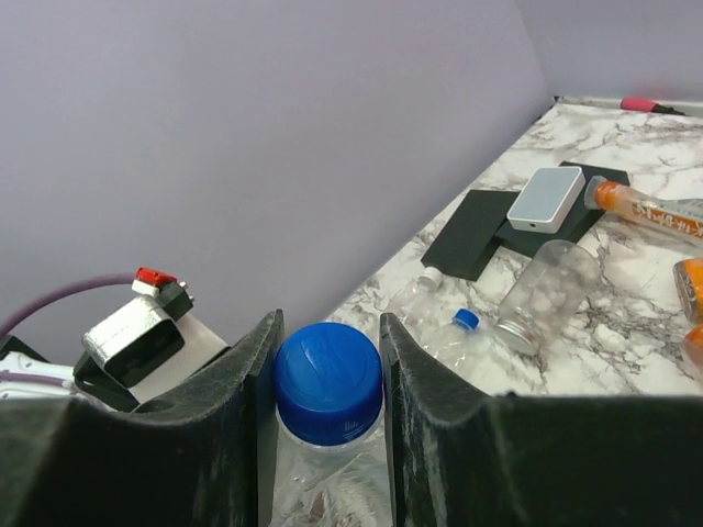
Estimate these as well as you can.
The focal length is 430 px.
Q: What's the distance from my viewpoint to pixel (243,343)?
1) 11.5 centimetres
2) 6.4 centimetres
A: 1) 11.5 centimetres
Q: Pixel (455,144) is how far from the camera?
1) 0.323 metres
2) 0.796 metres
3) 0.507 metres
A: 2) 0.796 metres
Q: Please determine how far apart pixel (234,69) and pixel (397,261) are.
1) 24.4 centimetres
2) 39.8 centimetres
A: 2) 39.8 centimetres
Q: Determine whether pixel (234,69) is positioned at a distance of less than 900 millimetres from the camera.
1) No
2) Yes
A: 2) Yes
